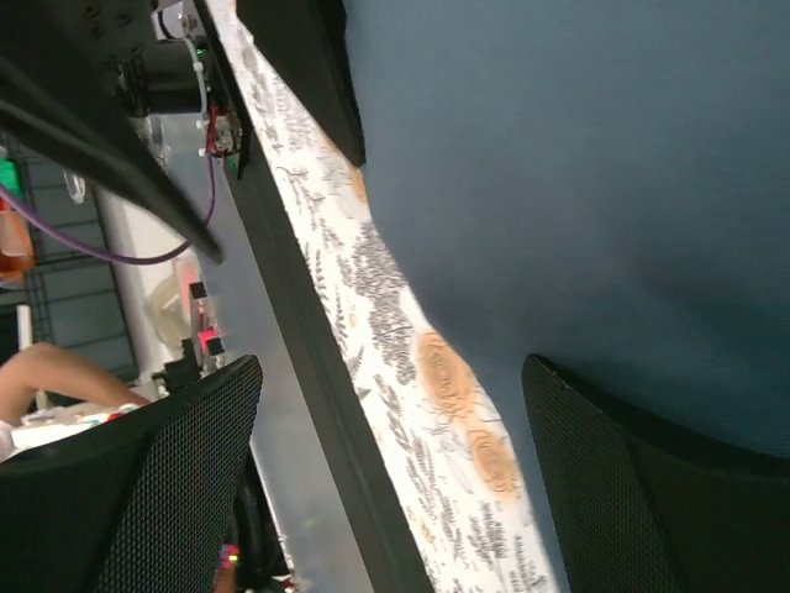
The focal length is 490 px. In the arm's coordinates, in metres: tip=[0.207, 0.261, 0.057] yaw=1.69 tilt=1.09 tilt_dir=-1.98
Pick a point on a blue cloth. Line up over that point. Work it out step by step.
Blue cloth: pixel (577, 172)
Where the gripper would land: (472, 339)
Error right in the picture ~ 0.039 m
Error up in the picture ~ 0.061 m
Picture right, in the arm's axes = (cos(yaw), sin(yaw)) = (cos(1.69), sin(1.69)) = (-0.119, 0.993)
Picture up, in the arm's axes = (-sin(yaw), cos(yaw)) = (-0.993, -0.119)
Move = error right * picture right + error up * picture up = 0.039 * (-0.119, 0.993) + 0.061 * (-0.993, -0.119) = (-0.065, 0.031) m
Goal = tip + move = (0.207, 0.261) + (-0.065, 0.031) = (0.142, 0.292) m
Length of the move = sqrt((-0.065)**2 + 0.031**2) = 0.072 m
Lined up already (within 0.02 m)? 0.072 >= 0.02, so no
